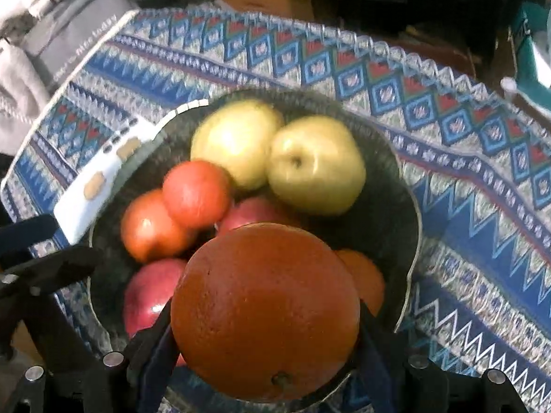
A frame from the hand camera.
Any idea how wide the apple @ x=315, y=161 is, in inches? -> 2.2 in.
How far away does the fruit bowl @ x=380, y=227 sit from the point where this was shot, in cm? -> 16.6 cm.
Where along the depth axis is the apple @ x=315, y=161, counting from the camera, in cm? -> 14.6 cm.
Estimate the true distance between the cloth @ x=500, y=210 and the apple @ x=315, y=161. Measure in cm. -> 15.1 cm.
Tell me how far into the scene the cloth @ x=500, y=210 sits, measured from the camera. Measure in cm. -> 16.2 cm.
